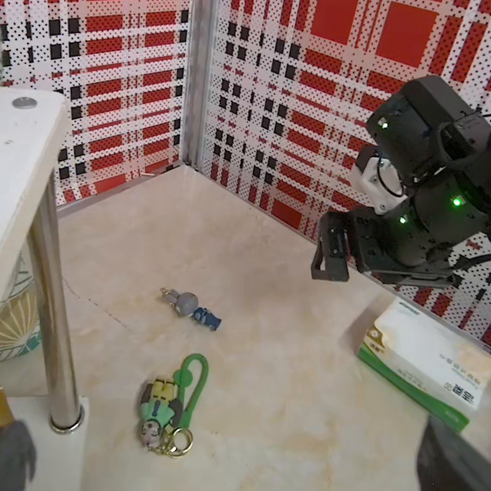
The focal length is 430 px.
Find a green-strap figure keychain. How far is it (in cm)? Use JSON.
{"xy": [167, 413], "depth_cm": 44.9}
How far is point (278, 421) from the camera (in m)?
0.476
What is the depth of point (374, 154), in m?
0.478
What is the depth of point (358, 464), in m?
0.450
